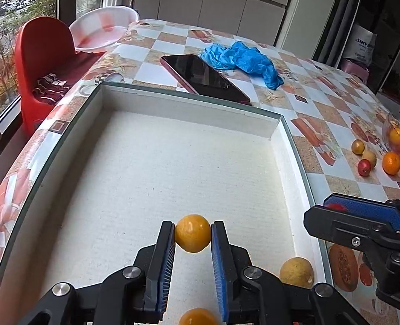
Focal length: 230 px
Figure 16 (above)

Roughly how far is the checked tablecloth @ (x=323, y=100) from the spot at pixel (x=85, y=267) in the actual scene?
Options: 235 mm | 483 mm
483 mm
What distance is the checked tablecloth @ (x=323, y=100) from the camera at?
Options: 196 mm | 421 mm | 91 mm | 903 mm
421 mm
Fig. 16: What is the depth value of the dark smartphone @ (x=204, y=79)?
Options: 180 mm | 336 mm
336 mm
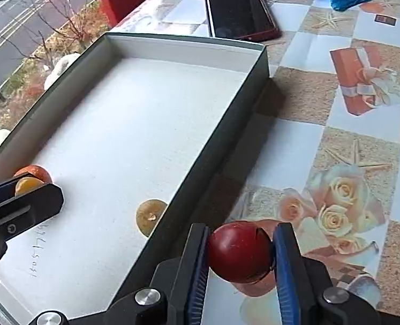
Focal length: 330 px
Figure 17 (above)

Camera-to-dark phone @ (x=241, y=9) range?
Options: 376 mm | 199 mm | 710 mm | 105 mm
376 mm
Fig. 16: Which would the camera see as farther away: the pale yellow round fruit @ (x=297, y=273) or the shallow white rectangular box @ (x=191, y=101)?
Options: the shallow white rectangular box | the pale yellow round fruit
the shallow white rectangular box
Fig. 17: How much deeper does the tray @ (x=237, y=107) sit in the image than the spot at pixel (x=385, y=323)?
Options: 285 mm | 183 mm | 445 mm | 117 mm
183 mm
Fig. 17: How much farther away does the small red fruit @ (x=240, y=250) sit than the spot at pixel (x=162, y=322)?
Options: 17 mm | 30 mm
30 mm
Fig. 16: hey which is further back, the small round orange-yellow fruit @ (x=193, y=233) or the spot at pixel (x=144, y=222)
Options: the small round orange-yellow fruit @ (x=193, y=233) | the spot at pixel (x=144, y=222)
the spot at pixel (x=144, y=222)
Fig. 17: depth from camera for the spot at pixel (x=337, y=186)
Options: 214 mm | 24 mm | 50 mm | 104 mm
214 mm
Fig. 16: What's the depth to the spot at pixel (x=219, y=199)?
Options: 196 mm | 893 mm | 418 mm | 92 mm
196 mm
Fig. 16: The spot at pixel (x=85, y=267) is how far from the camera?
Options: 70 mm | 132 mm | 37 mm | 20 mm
132 mm
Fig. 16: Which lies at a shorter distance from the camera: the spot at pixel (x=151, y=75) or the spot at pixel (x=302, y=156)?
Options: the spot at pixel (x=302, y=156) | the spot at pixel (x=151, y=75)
the spot at pixel (x=302, y=156)
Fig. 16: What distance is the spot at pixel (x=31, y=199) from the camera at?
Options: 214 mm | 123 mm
123 mm
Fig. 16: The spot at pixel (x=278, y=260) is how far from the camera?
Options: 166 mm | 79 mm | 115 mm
166 mm
